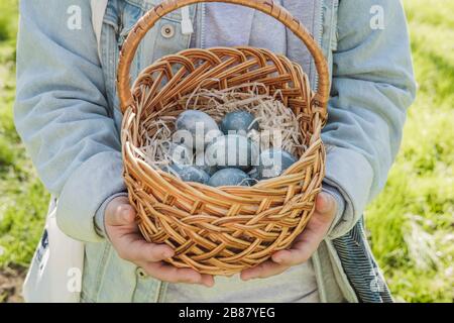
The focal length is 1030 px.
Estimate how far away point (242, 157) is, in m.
1.022
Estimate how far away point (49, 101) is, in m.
1.072
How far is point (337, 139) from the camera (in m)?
1.089
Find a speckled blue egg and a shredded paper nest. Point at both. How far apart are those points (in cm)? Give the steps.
Speckled blue egg: at (232, 152), depth ≈ 102.1 cm
Shredded paper nest: at (217, 109), depth ≈ 110.6 cm
Offset in the image plane ≈ 5.0 cm
Depth offset = 110.6 − 102.1 = 8.5 cm
Straight-line distance = √(offset in the image plane² + depth offset²) = √(5.0² + 8.5²) = 9.9 cm
